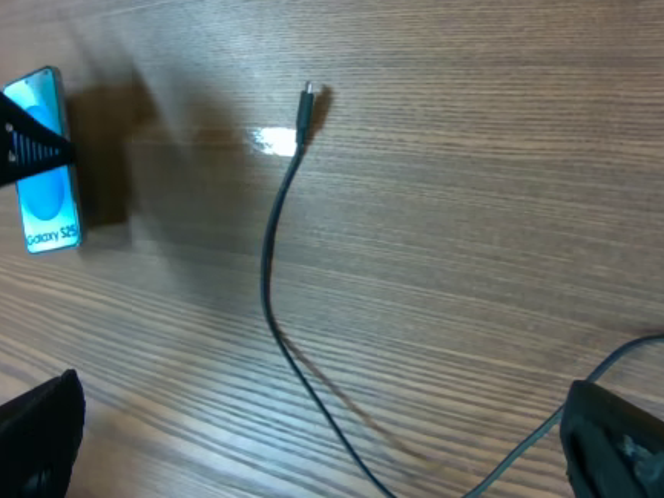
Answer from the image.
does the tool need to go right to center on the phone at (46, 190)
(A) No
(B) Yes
(A)
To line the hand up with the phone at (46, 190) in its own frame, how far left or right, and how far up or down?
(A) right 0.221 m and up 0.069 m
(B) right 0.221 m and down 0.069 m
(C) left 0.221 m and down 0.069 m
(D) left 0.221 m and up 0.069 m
(C)
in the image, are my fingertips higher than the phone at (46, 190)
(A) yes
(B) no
(B)
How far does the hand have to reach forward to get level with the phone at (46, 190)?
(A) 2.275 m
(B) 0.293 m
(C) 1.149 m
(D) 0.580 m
(B)
